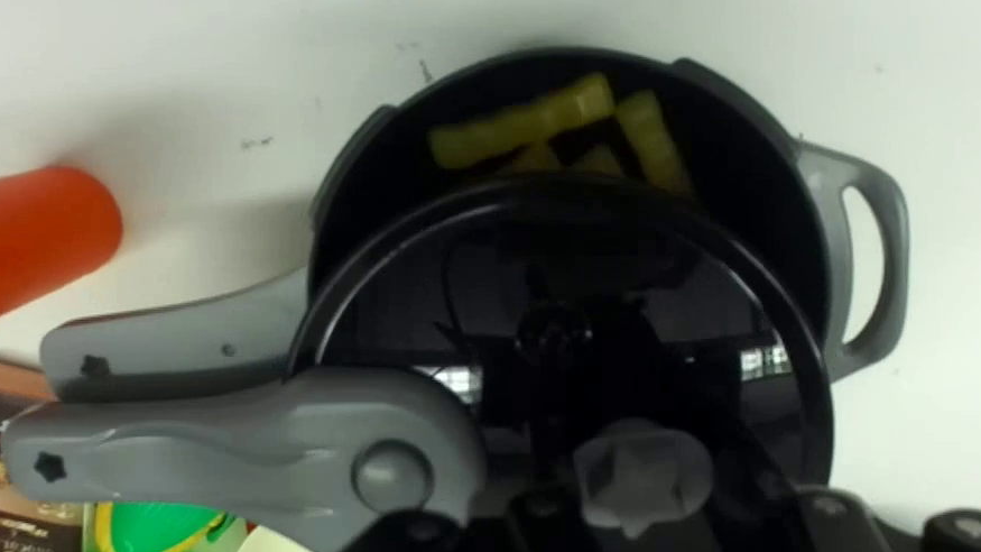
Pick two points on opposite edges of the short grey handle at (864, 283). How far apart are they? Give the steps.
Real size ≈ 4.7 cm
Edge pixels: (847, 155), (876, 362)
Size in pixels = sqrt((876 - 847)^2 + (362 - 155)^2) = 209 px
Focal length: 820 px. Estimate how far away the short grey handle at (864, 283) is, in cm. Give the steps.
Depth = focal length * real size / size in pixels = 820 * 4.7 / 209 = 18.4 cm
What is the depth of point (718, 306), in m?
0.179
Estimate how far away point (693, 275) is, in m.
0.177
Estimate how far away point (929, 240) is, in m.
0.249
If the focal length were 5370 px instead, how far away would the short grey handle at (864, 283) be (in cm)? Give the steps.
Depth = focal length * real size / size in pixels = 5370 * 4.7 / 209 = 120.8 cm
